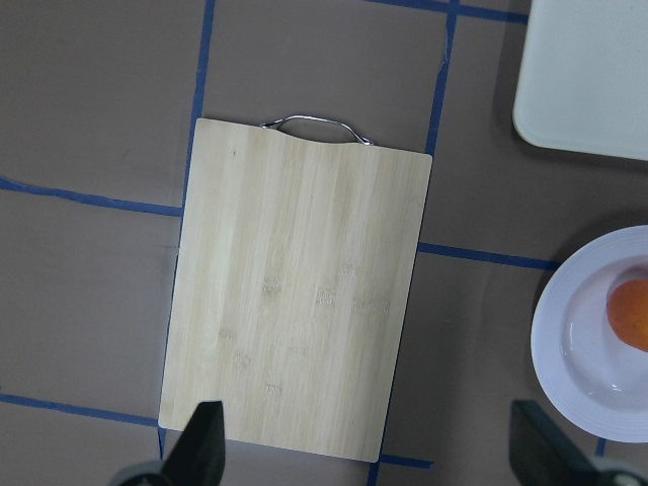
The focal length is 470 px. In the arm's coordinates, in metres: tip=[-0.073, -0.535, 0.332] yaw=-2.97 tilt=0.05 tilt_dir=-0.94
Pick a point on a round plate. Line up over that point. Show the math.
Round plate: at (592, 375)
Going straight down, the gripper lands at: (347, 277)
Error right in the picture: about 0.255 m
Error up in the picture: about -0.108 m
Picture right, in the arm's axes = (cos(yaw), sin(yaw)) = (cos(-2.97), sin(-2.97)) = (-0.985, -0.171)
Picture up, in the arm's axes = (-sin(yaw), cos(yaw)) = (0.171, -0.985)
Move = error right * picture right + error up * picture up = 0.255 * (-0.985, -0.171) + (-0.108) * (0.171, -0.985) = (-0.270, 0.063) m
New position = tip + move = (-0.073, -0.535) + (-0.270, 0.063) = (-0.343, -0.472) m
Length of the move = sqrt((-0.270)^2 + 0.063^2) = 0.277 m
Lined up before the move (within 0.02 m)? 0.277 >= 0.02, so no
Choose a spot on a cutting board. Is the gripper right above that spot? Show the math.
Cutting board: at (300, 228)
Going straight down, the gripper lands at: (347, 277)
Error right in the picture: about -0.048 m
Error up in the picture: about 0.052 m
Picture right, in the arm's axes = (cos(yaw), sin(yaw)) = (cos(-2.97), sin(-2.97)) = (-0.985, -0.171)
Picture up, in the arm's axes = (-sin(yaw), cos(yaw)) = (0.171, -0.985)
Move = error right * picture right + error up * picture up = -0.048 * (-0.985, -0.171) + 0.052 * (0.171, -0.985) = (0.056, -0.043) m
New position = tip + move = (-0.073, -0.535) + (0.056, -0.043) = (-0.017, -0.578) m
Length of the move = sqrt(0.056^2 + (-0.043)^2) = 0.071 m
Lined up (within 0.02 m)? 0.071 >= 0.02, so no
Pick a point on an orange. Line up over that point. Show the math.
Orange: at (629, 301)
Going straight down, the gripper lands at: (347, 277)
Error right in the picture: about 0.266 m
Error up in the picture: about -0.022 m
Picture right, in the arm's axes = (cos(yaw), sin(yaw)) = (cos(-2.97), sin(-2.97)) = (-0.985, -0.171)
Picture up, in the arm's axes = (-sin(yaw), cos(yaw)) = (0.171, -0.985)
Move = error right * picture right + error up * picture up = 0.266 * (-0.985, -0.171) + (-0.022) * (0.171, -0.985) = (-0.266, -0.024) m
New position = tip + move = (-0.073, -0.535) + (-0.266, -0.024) = (-0.339, -0.559) m
Length of the move = sqrt((-0.266)^2 + (-0.024)^2) = 0.267 m
Lined up before the move (within 0.02 m)? 0.267 >= 0.02, so no
